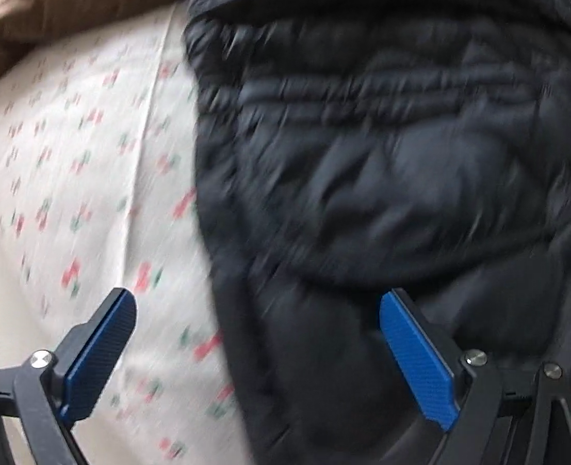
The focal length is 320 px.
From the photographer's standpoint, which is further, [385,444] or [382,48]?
[382,48]

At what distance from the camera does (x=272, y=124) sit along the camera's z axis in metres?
0.16

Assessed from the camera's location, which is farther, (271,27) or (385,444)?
(271,27)

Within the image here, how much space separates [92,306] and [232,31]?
18.5 cm

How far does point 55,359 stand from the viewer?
0.06 metres

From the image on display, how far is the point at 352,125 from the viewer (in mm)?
166

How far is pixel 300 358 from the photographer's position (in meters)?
0.12

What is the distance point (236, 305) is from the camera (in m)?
0.14

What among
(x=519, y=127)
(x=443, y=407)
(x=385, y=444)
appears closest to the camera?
(x=443, y=407)

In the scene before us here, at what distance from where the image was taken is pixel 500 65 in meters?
0.19

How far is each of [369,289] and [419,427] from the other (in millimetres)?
68

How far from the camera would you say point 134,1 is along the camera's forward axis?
0.22 meters

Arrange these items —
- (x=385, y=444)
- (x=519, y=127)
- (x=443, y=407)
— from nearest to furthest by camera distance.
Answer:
(x=443, y=407), (x=385, y=444), (x=519, y=127)

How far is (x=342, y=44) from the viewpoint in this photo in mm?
182

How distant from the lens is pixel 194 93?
0.18m

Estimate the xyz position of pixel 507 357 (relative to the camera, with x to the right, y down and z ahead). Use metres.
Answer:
(0.106, 0.060, 0.114)

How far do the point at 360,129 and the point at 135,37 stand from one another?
20.6 centimetres

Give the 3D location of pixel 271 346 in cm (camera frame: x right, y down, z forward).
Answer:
(-0.5, 4.8, 12.6)

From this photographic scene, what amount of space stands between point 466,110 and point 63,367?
0.755 feet

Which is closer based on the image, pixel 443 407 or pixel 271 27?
pixel 443 407

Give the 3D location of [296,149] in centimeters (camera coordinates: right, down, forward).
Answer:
(0.6, -4.1, 15.5)

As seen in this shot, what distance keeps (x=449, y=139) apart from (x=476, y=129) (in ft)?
0.07
